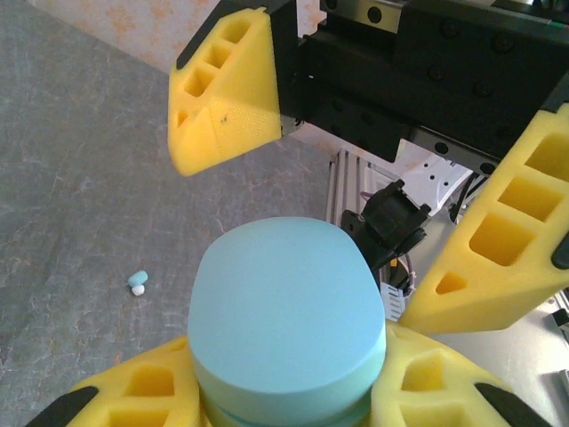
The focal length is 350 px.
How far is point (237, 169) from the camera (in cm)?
59.2
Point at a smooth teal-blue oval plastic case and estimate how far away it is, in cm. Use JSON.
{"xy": [287, 316], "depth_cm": 6.5}
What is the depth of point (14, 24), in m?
0.595
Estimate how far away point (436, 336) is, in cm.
52.4
